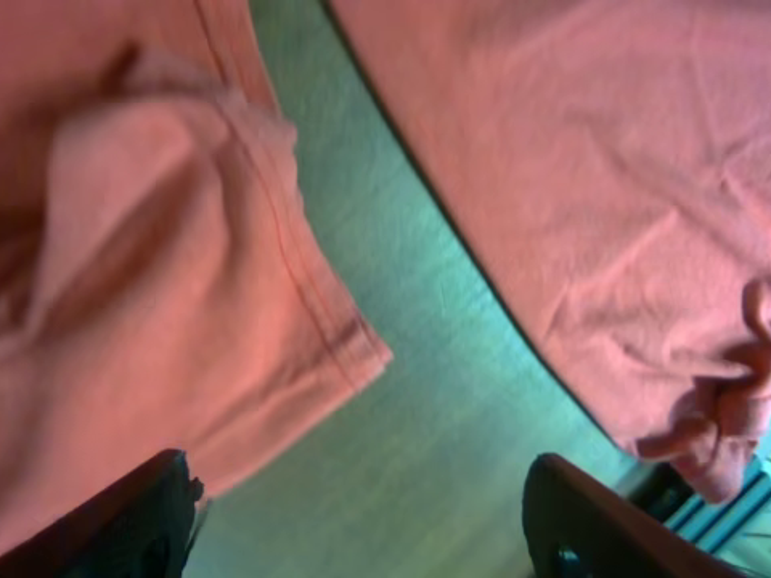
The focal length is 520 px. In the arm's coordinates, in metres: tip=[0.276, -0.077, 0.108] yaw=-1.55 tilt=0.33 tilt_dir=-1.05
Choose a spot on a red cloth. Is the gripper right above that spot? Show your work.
Red cloth: pixel (619, 191)
Going straight down, the gripper lands at: (271, 300)
Error right in the picture ≈ 0.157 m
Error up in the picture ≈ 0.039 m
Picture right, in the arm's axes = (cos(yaw), sin(yaw)) = (cos(-1.55), sin(-1.55)) = (0.021, -1.000)
Picture up, in the arm's axes = (-sin(yaw), cos(yaw)) = (1.000, 0.021)
Move = error right × picture right + error up × picture up = 0.157 × (0.021, -1.000) + 0.039 × (1.000, 0.021) = (0.042, -0.156) m
Goal = tip + move = (0.276, -0.077) + (0.042, -0.156) = (0.318, -0.233) m
Distance to move = √(0.042² + (-0.156)²) = 0.162 m
Lined up (within 0.02 m)? 0.162 ≥ 0.02, so no
